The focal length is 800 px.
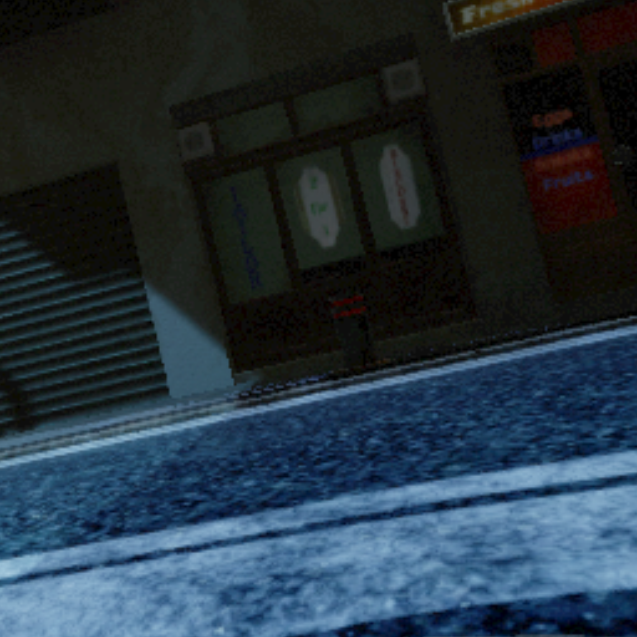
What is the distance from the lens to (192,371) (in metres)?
7.89

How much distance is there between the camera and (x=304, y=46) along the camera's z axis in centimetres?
792

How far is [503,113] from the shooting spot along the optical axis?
7891 millimetres

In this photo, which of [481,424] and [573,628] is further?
[481,424]

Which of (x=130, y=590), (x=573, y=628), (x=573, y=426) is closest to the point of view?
(x=573, y=628)

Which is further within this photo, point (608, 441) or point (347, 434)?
point (347, 434)

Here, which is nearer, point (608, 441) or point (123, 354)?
point (608, 441)

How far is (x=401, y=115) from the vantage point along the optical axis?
817cm

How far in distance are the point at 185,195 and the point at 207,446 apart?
196 inches

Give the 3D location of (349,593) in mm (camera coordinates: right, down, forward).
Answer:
(35, 394, 1167)

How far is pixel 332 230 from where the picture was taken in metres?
8.28

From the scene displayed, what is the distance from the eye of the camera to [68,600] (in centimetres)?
135

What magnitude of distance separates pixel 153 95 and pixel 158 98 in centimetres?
6

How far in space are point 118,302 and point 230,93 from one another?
2.40 m

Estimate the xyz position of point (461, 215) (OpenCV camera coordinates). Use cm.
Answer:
(123, -95, 788)

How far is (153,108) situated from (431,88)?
105 inches

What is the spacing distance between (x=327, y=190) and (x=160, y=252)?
5.89 ft

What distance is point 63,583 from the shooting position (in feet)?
4.85

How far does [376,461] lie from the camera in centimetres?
218

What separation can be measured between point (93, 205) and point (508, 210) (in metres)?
4.01

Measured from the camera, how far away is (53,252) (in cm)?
802

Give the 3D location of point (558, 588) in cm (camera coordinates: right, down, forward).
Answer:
(28, 34, 107)

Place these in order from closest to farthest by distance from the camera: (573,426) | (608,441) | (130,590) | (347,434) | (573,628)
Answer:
(573,628) → (130,590) → (608,441) → (573,426) → (347,434)
